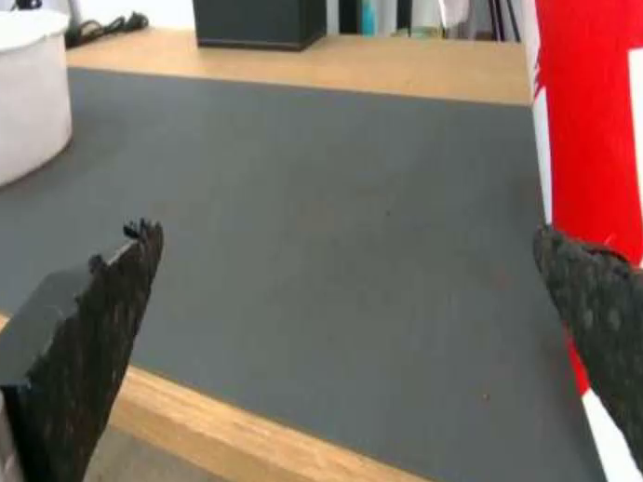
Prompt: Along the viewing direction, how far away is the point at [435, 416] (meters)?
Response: 0.225

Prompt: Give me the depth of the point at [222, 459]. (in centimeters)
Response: 22.8

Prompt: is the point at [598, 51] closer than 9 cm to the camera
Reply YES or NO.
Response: NO

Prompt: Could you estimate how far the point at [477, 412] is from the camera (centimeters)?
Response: 22.5

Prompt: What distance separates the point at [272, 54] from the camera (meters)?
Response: 0.735

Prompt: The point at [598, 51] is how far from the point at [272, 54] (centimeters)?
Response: 62.7

